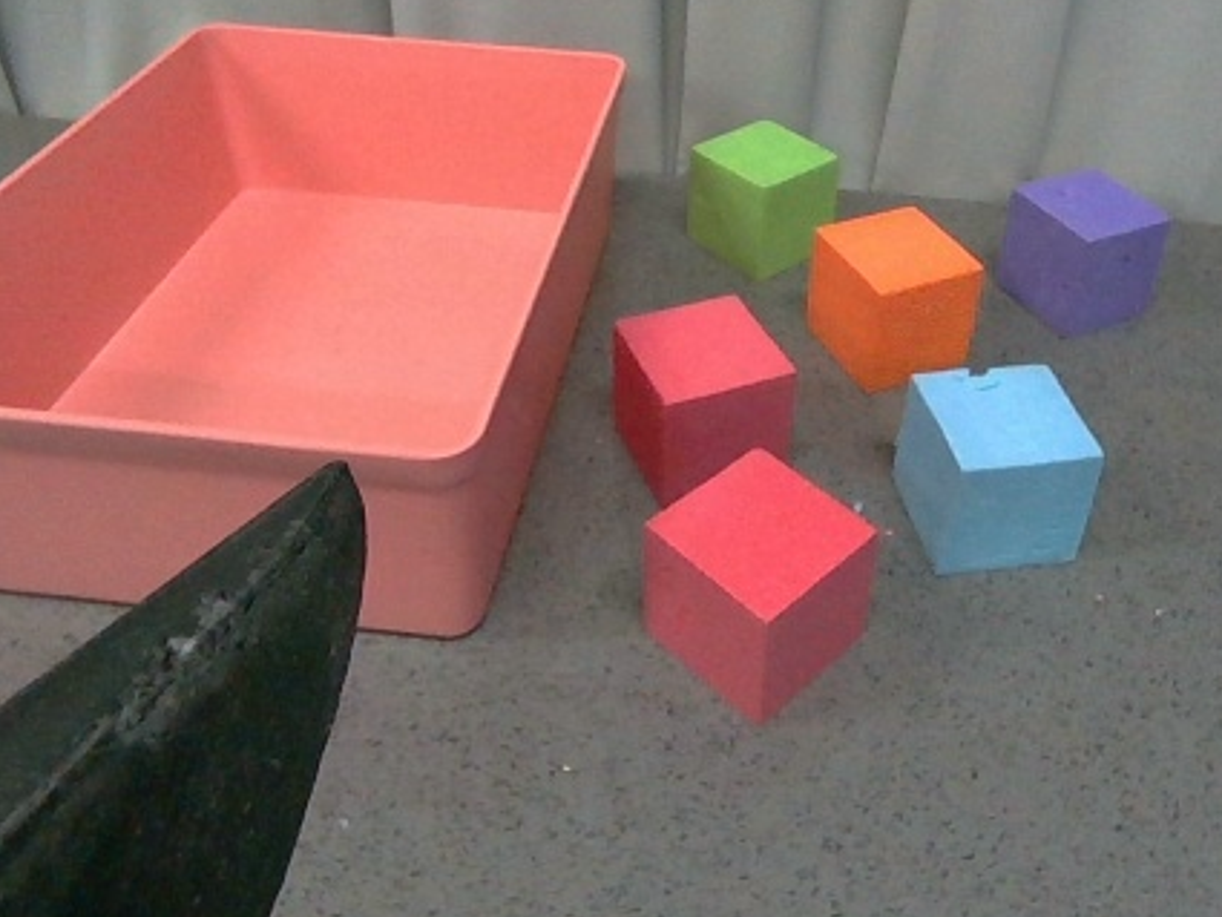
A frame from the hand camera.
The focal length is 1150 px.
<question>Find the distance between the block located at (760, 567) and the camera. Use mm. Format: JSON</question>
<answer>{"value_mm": 389}</answer>
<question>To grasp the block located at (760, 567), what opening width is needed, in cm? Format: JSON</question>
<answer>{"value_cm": 8.5}</answer>
